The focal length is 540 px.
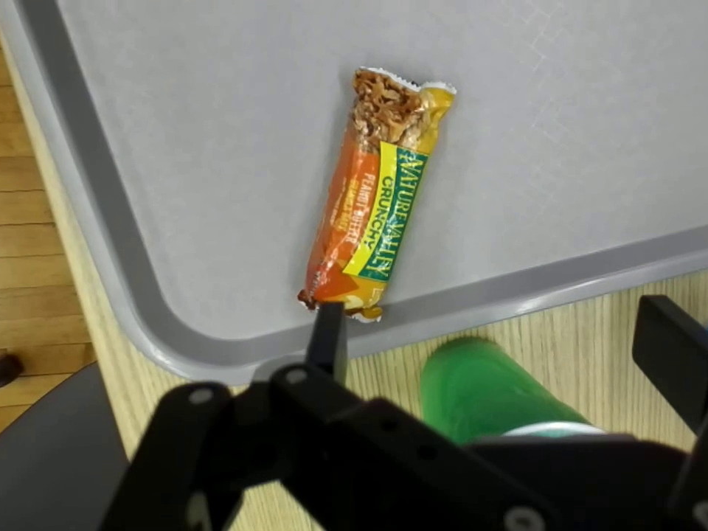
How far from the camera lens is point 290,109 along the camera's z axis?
0.887 ft

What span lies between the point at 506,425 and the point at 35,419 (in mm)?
594

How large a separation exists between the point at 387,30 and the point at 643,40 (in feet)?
0.44

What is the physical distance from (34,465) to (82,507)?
75 millimetres

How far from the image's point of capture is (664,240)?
29.8 cm

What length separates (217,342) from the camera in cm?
30.1

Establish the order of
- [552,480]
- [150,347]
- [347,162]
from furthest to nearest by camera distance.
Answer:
1. [150,347]
2. [347,162]
3. [552,480]

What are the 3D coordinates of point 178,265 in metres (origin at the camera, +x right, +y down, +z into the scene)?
(-0.091, 0.000, 0.289)

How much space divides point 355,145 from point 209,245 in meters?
0.10

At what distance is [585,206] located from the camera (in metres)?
0.29

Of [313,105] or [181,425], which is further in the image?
[313,105]

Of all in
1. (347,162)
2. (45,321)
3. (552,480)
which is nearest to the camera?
(552,480)

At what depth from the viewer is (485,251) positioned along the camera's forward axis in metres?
0.30

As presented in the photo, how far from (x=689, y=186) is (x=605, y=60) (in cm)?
8.9

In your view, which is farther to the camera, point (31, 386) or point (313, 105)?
point (31, 386)

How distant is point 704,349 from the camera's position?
118 mm

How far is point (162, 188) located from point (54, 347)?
3.063 feet

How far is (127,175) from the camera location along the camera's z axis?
10.84 inches

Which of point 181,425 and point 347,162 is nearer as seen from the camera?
point 181,425

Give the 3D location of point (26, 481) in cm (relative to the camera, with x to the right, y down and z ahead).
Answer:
(-37.3, 24.6, 64.5)

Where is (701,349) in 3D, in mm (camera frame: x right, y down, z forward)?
(80, 19, 119)

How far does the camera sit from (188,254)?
0.29 metres

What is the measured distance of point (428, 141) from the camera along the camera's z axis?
10.04 inches
